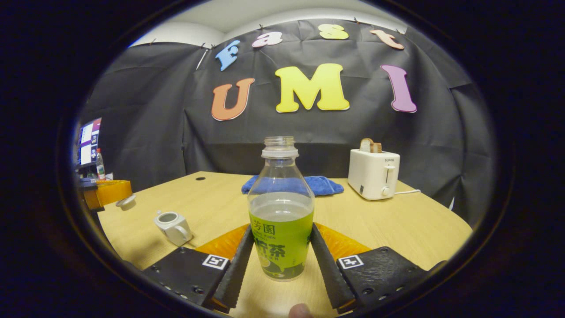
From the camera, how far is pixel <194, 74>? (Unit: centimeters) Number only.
82.9
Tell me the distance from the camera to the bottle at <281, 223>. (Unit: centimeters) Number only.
10.1
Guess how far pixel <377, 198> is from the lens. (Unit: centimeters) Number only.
36.1
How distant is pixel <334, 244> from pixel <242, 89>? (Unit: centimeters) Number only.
87.1
